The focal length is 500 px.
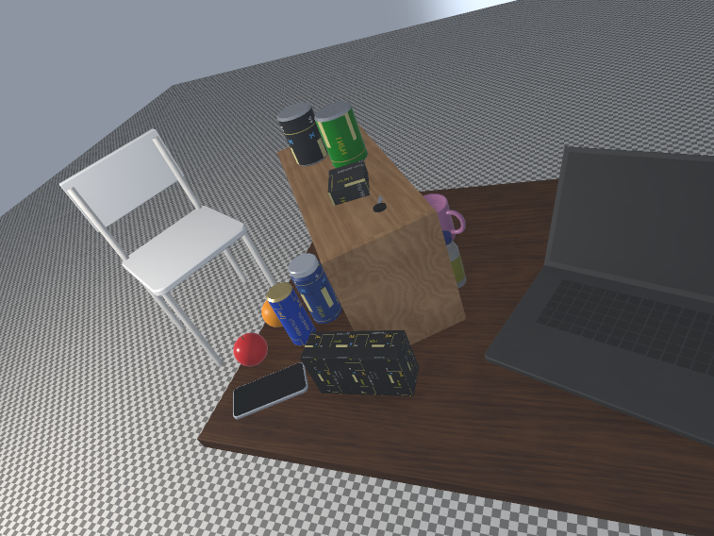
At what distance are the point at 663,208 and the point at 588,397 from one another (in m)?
0.333

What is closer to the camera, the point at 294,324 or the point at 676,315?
the point at 676,315

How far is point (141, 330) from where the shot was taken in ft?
8.194

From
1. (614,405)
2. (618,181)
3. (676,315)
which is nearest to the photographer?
(614,405)

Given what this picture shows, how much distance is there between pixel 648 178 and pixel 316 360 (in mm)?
618

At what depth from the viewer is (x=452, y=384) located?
817 mm

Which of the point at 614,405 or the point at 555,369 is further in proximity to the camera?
the point at 555,369

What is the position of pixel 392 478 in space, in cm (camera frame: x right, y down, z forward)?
(5.4, 31.9, 75.1)

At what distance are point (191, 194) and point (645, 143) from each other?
6.914 feet

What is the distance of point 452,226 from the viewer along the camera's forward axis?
108.5 centimetres

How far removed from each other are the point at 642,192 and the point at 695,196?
74 mm

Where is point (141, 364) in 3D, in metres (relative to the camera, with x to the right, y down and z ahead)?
(-0.988, 0.444, 2.292)

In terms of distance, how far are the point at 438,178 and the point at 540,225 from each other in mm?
1676

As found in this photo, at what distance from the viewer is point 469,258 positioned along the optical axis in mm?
1036

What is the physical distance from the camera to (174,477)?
175.6cm

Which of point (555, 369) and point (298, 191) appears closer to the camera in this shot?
point (555, 369)

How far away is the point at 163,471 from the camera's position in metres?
1.790

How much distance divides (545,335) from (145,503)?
1.535 meters

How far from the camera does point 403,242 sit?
77.9cm

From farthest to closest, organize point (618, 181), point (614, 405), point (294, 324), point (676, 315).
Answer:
1. point (294, 324)
2. point (618, 181)
3. point (676, 315)
4. point (614, 405)

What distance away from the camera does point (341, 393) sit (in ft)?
2.874

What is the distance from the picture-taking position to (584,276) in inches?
34.75

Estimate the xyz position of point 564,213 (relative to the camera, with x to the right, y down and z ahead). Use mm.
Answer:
(378, -99, 897)
